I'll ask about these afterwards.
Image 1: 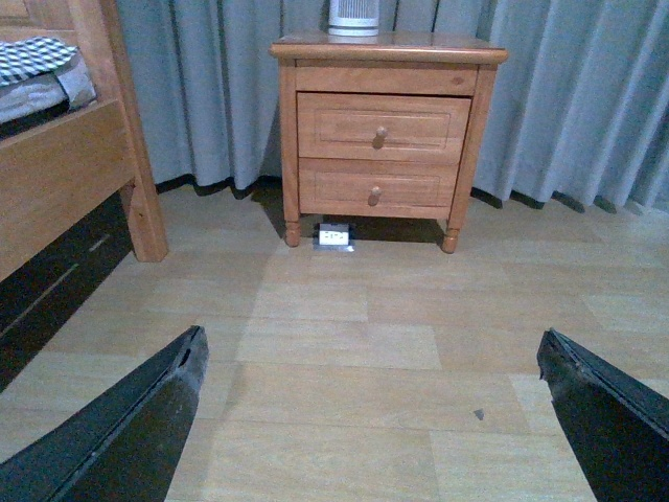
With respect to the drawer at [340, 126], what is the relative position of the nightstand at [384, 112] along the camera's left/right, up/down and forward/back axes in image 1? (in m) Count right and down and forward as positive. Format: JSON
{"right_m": 0.094, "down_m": -0.023, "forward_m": -0.019}
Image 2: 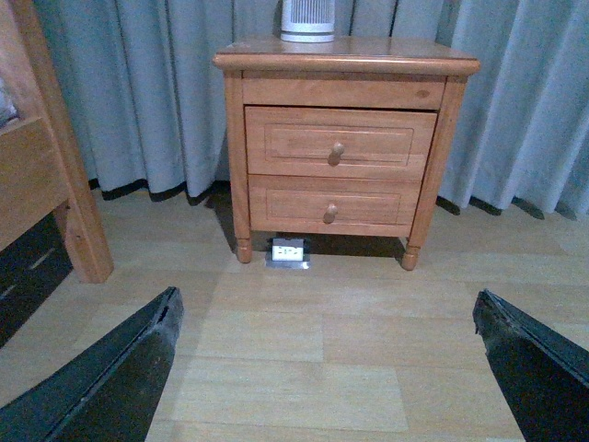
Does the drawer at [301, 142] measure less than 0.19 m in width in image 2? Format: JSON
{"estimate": true}
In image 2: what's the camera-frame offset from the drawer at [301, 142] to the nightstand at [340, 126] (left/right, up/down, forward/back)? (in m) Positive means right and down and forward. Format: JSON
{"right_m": 0.077, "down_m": -0.026, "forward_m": -0.019}
